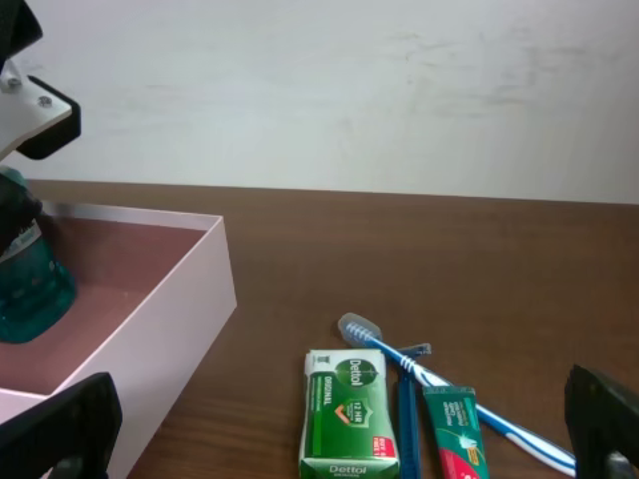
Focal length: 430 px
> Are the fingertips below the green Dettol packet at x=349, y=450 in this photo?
no
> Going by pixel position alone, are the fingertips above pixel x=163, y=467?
yes
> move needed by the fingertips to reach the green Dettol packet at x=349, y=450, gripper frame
12 mm to the right, 134 mm down, 95 mm forward
